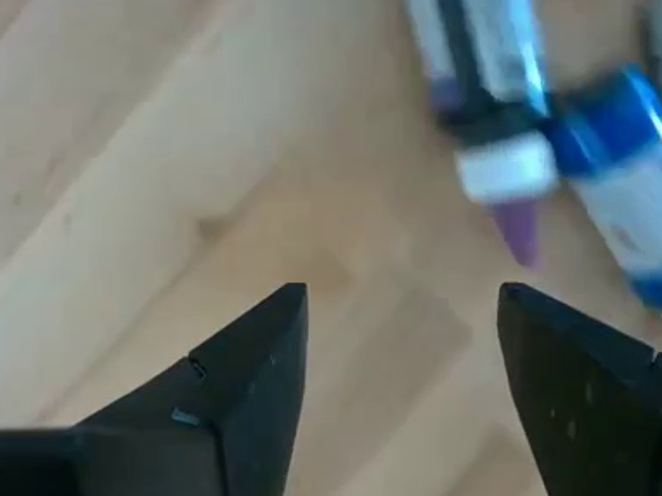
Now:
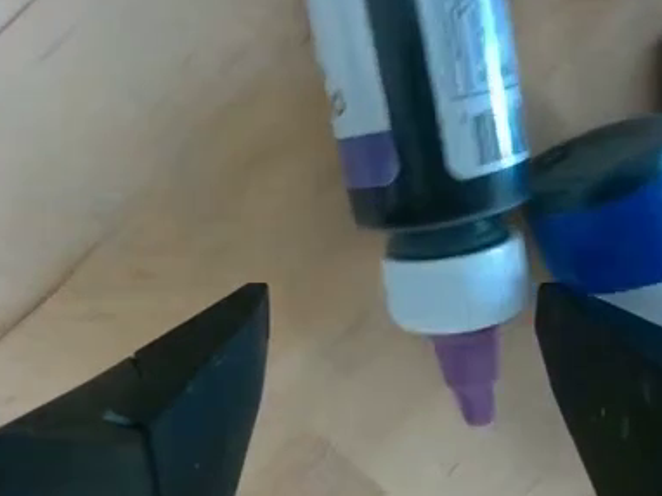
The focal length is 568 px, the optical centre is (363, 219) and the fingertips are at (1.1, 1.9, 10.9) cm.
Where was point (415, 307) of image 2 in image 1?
[479, 188]
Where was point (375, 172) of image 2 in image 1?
[448, 100]
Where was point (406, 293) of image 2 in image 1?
[473, 179]
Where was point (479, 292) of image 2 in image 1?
[519, 176]
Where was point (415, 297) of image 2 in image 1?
[478, 181]
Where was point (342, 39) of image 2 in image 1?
[425, 22]
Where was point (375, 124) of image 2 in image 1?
[446, 71]
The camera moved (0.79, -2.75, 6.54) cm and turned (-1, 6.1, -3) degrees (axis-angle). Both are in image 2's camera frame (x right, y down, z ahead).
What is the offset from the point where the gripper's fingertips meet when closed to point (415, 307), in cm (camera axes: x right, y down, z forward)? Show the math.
In image 1: (479, 188)
Lens distortion: small
Corrected for the turn = (479, 188) rotated by (1, -6.1, 3) degrees = (419, 183)
Shift in y = 183 - 307 = -124 px
Pixels from centre = 183 - 219 = -36 px
Depth = (focal length * move down - pixels from centre * move ahead) / shift = (568 * (-2.75) - (-36) * 6.54) / (-124) = (-1562 - (-235.44)) / (-124) = -1326.56 / (-124) = 10.7 cm
Right of the camera = (x - centre x) * depth / focal length = (415 - 363) * 10.7 / 568 = 1.0 cm
Down from the camera = (y - centre y) * depth / focal length = (307 - 219) * 10.7 / 568 = 1.7 cm
Offset = (right, down, depth) - fingertips = (1.0, 1.7, 10.7) - (1.1, 1.9, 10.9) = (-0.1, -0.2, -0.2) cm
If I closed now, would that point be between the fingertips? yes
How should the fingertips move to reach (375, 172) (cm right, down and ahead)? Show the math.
In image 1: (448, 100)
Lens distortion: small
Corrected for the turn = (448, 100) rotated by (1, -6.1, 3) degrees = (393, 94)
Shift in y = 94 - 172 = -78 px
Pixels from centre = 94 - 219 = -125 px
Depth = (focal length * move down - pixels from centre * move ahead) / shift = (568 * (-2.75) - (-125) * 6.54) / (-78) = (-1562 - (-817.5)) / (-78) = -744.5 / (-78) = 9.5 cm
Right of the camera = (x - centre x) * depth / focal length = (375 - 363) * 9.5 / 568 = 0.2 cm
Down from the camera = (y - centre y) * depth / focal length = (172 - 219) * 9.5 / 568 = -0.8 cm
Offset = (right, down, depth) - fingertips = (0.2, -0.8, 9.5) - (1.1, 1.9, 10.9) = (-0.9, -2.7, -1.4) cm
If I closed now, would that point be between the fingertips? no
